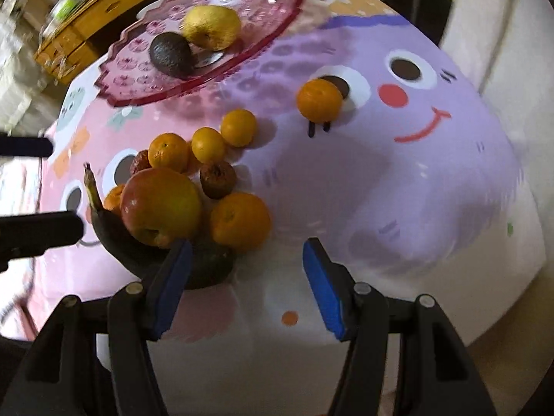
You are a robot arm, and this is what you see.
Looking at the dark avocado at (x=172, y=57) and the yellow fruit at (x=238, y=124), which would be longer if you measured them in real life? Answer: dark avocado
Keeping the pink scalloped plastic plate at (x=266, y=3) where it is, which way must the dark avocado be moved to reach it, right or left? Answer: right
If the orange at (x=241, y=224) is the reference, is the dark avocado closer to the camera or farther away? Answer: farther
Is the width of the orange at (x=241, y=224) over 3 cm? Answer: Yep.
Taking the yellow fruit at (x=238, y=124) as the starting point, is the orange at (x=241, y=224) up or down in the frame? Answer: down
